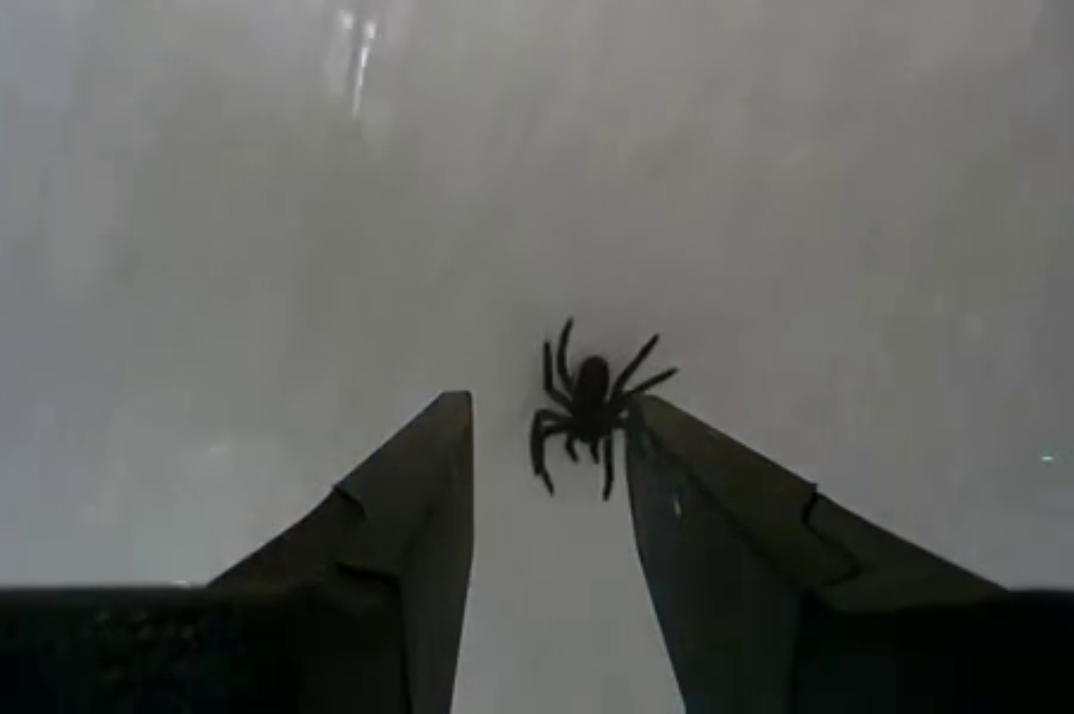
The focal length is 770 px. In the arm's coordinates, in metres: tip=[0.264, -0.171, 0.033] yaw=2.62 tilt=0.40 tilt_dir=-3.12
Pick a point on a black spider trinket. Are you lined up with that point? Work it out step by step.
Black spider trinket: pixel (589, 410)
Spot straight below the gripper: (472, 371)
Offset right in the image: about 0.024 m
Offset up in the image: about -0.009 m
Image right, in the arm's axes = (cos(yaw), sin(yaw)) = (cos(2.62), sin(2.62)) = (-0.867, 0.498)
Image up, in the arm's axes = (-sin(yaw), cos(yaw)) = (-0.498, -0.867)
Move = offset right * image right + offset up * image up = 0.024 * (-0.867, 0.498) + (-0.009) * (-0.498, -0.867) = (-0.016, 0.020) m
Target = tip + move = (0.264, -0.171) + (-0.016, 0.020) = (0.248, -0.151) m
Length of the move = sqrt((-0.016)^2 + 0.020^2) = 0.026 m
Lined up (within 0.02 m)? 0.026 >= 0.02, so no
